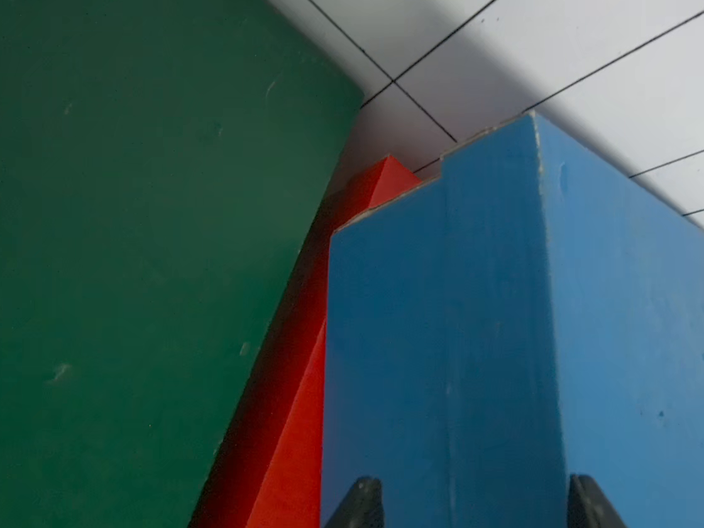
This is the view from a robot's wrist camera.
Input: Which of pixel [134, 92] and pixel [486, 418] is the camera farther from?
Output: Pixel [134, 92], it's more distant.
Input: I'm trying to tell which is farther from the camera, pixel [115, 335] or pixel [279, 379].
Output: Pixel [279, 379], it's more distant.
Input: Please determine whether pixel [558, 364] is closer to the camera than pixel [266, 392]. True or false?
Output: True.
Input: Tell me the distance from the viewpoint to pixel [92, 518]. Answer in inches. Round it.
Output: I'd say 6 inches.
